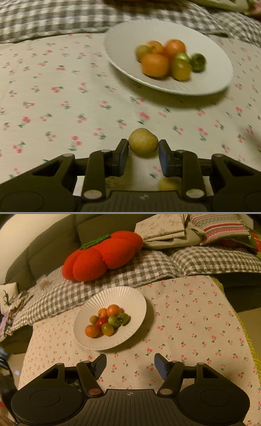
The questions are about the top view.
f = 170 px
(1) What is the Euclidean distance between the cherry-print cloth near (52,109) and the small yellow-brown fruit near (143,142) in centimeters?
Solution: approximately 13.2 cm
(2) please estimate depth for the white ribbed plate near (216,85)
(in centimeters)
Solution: approximately 22.0 cm
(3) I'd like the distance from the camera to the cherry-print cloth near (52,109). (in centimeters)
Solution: approximately 21.2 cm
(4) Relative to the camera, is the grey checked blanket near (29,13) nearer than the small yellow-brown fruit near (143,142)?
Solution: no
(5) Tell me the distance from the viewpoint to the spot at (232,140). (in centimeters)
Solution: approximately 19.8 cm
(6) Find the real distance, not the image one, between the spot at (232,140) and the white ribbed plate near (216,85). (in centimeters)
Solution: approximately 7.9 cm
